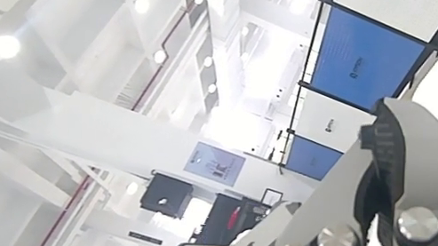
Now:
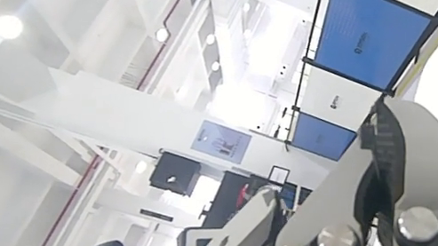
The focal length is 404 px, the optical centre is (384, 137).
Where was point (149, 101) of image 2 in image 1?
[144, 122]
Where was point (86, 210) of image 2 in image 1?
[73, 232]
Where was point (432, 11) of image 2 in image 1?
[426, 38]
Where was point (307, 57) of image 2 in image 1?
[303, 80]
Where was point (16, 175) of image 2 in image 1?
[4, 195]
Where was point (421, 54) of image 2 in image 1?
[415, 79]
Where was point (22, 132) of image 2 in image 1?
[13, 151]
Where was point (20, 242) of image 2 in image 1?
out of view
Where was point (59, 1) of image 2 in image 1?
[58, 22]
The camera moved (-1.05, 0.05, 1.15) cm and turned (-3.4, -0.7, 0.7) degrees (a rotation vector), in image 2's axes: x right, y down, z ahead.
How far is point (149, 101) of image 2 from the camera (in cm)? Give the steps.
Same point in image 1: (144, 122)
Lens distortion: too large to triangulate
Depth by eye ≈ 533.2 cm
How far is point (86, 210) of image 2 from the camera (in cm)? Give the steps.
Same point in image 1: (73, 232)
Lens distortion: too large to triangulate
Depth by eye ≈ 629.8 cm
